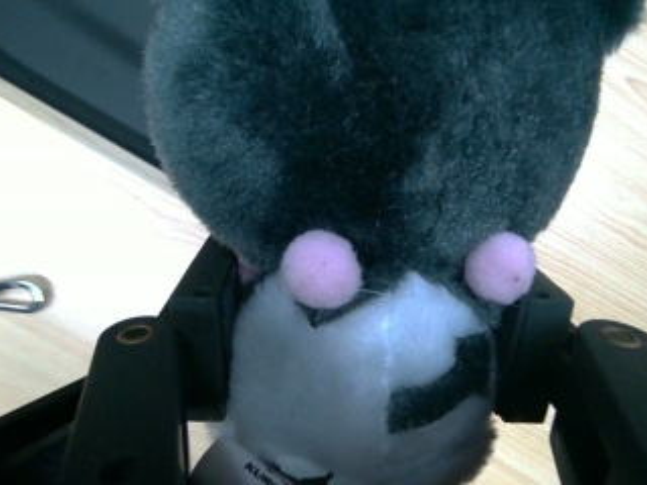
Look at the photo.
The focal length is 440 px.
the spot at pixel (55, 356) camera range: 28.1 centimeters
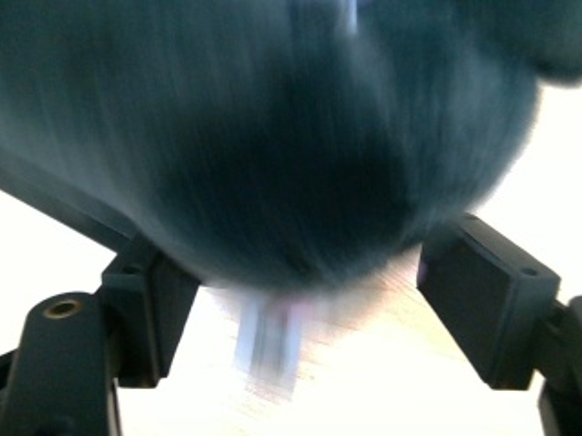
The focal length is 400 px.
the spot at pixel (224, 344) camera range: 18.6 centimeters
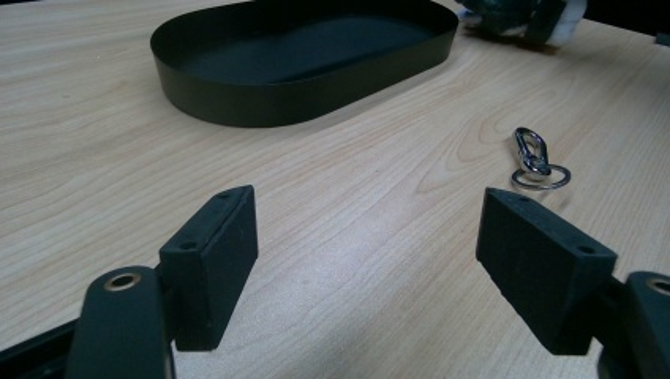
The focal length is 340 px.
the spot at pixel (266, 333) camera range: 13.1 centimeters
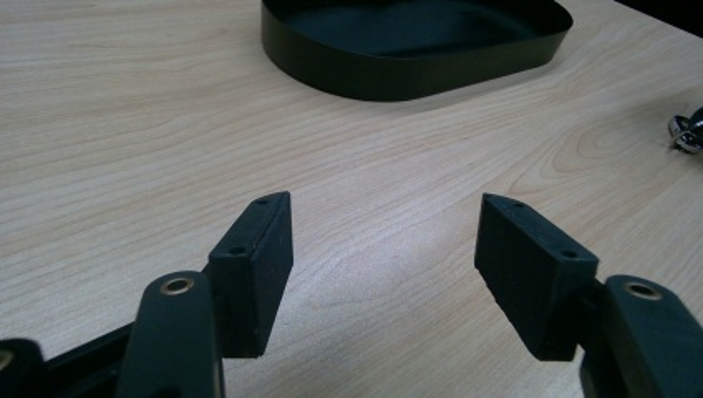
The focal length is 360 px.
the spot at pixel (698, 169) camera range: 24.5 centimeters
